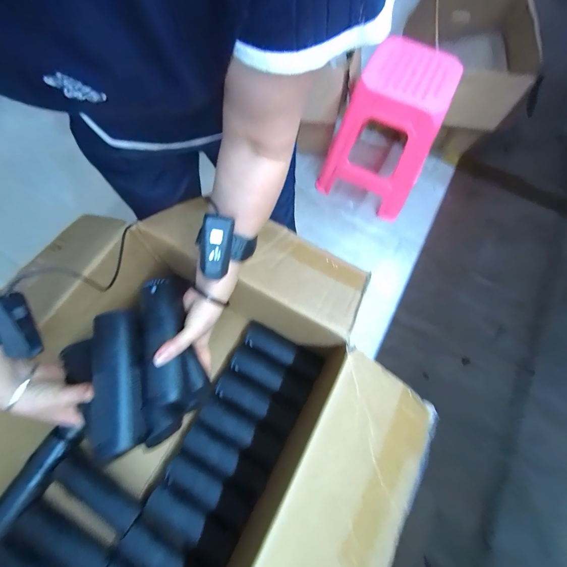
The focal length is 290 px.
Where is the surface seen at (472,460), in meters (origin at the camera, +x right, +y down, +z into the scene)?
(0.639, 0.598, 0.993)

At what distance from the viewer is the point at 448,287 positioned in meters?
1.286

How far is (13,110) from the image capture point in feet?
4.121

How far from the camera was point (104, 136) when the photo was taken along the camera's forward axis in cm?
43.9

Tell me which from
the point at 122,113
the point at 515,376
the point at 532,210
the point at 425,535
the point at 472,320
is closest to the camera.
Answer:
the point at 122,113

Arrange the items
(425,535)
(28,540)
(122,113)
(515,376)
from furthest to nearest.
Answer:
(515,376), (425,535), (28,540), (122,113)

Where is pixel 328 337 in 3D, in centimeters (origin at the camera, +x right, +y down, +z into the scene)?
(8.9, 10.7, 58.9)

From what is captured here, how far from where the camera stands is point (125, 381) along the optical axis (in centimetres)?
35.3

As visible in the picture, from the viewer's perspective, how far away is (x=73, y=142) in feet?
4.561

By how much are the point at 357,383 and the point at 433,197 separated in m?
1.187

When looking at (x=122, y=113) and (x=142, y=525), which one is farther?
(x=142, y=525)

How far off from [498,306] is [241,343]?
1.166 meters

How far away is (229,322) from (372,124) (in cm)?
123.1

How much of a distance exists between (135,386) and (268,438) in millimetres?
285

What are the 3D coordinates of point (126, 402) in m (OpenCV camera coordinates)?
(-0.183, 0.139, 0.342)

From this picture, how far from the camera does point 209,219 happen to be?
0.311 m

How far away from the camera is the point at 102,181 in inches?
56.38

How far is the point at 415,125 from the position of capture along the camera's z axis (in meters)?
0.929

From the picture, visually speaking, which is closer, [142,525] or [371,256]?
[142,525]

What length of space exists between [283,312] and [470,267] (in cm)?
108.1

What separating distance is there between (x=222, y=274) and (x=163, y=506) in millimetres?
447

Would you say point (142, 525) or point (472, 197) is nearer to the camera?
point (142, 525)

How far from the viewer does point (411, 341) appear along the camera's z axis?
1.220 m
